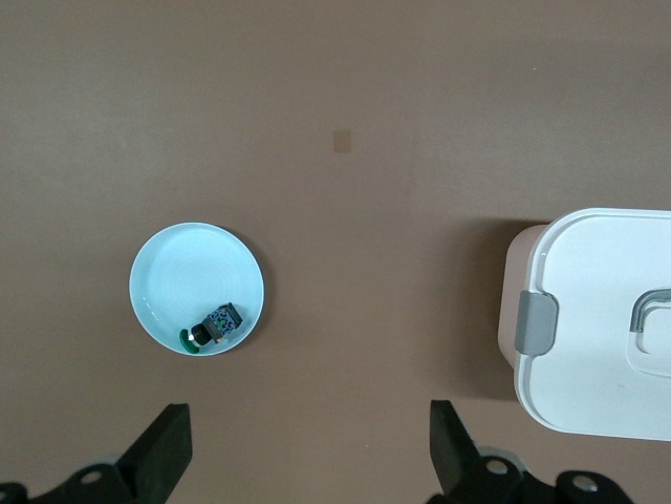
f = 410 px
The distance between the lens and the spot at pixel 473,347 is 57 cm.
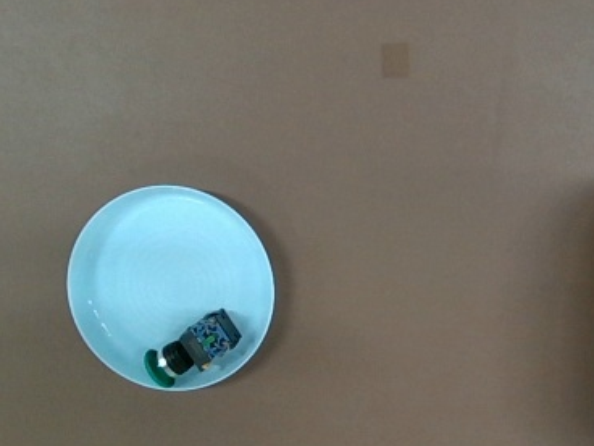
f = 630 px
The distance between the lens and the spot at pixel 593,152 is 51 cm.
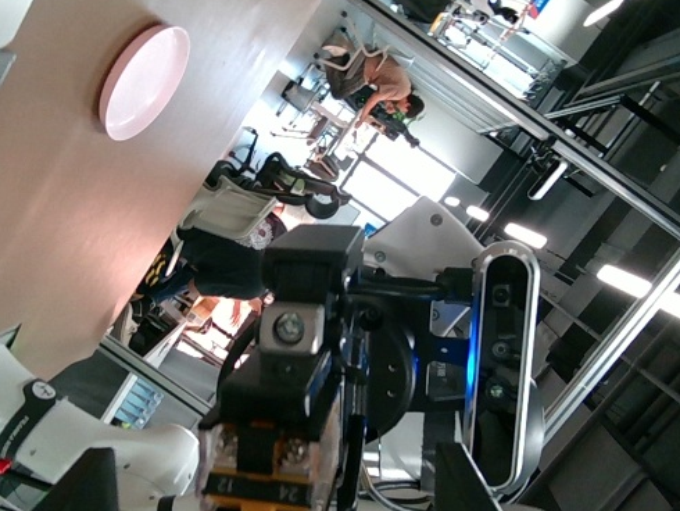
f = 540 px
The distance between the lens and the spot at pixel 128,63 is 67 cm.
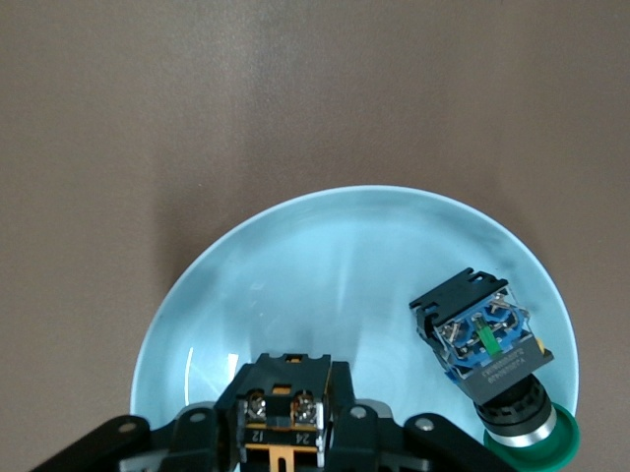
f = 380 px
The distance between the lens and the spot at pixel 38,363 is 16 cm.
